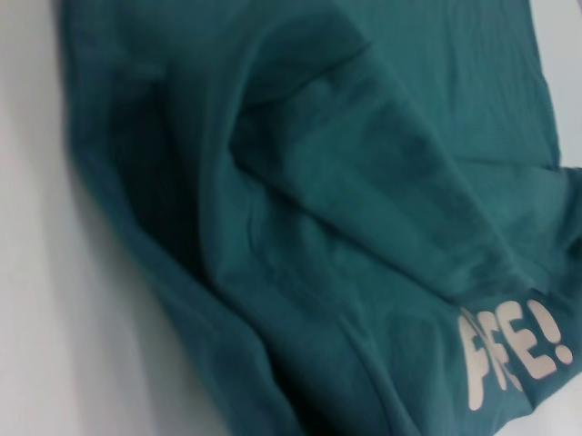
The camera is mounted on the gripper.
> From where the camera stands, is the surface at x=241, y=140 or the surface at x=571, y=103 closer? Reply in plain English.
Closer: the surface at x=241, y=140
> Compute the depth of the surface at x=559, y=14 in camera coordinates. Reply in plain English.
71.7 cm, roughly.
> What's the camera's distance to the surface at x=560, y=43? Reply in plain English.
Around 69.7 cm.
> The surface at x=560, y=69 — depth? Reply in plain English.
The surface at x=560, y=69 sits about 67.6 cm away.
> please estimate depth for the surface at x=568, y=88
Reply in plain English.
The camera is 69.0 cm from the surface at x=568, y=88.
